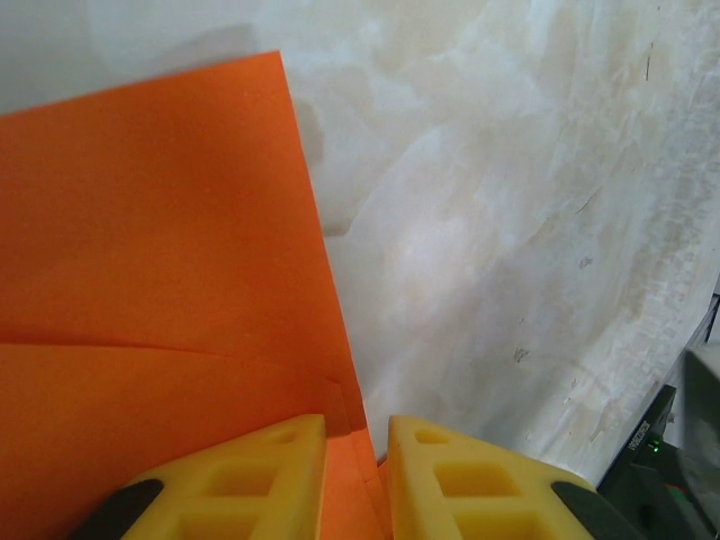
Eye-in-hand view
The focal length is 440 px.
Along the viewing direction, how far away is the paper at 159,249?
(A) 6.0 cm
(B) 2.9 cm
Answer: (A) 6.0 cm
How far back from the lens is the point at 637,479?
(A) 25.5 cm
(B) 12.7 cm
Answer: (B) 12.7 cm
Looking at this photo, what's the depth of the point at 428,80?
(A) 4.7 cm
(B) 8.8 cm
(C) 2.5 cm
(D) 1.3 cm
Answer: (B) 8.8 cm
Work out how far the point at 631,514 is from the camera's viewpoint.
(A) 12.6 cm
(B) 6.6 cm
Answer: (A) 12.6 cm
